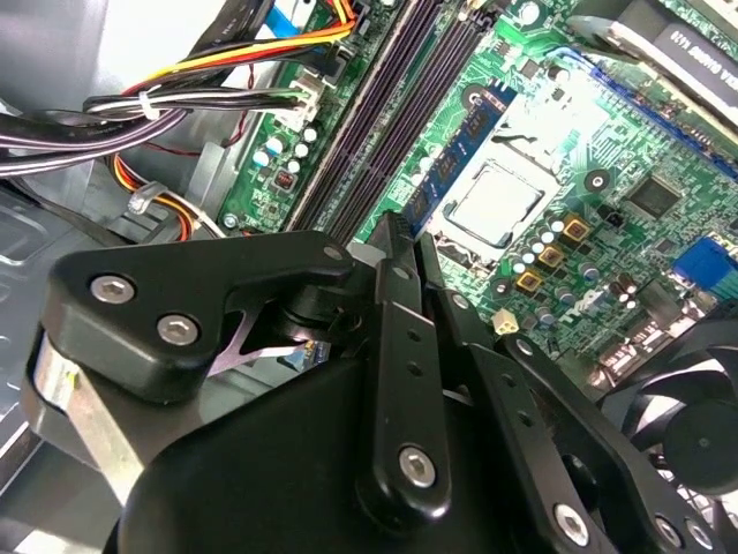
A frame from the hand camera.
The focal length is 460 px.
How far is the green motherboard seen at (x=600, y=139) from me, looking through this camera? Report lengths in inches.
Maybe 8.4 inches.
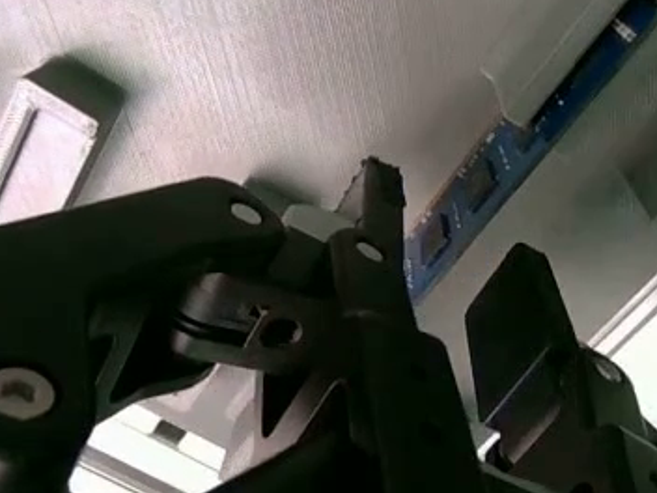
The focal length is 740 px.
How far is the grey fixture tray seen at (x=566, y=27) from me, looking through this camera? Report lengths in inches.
Maybe 4.9 inches.
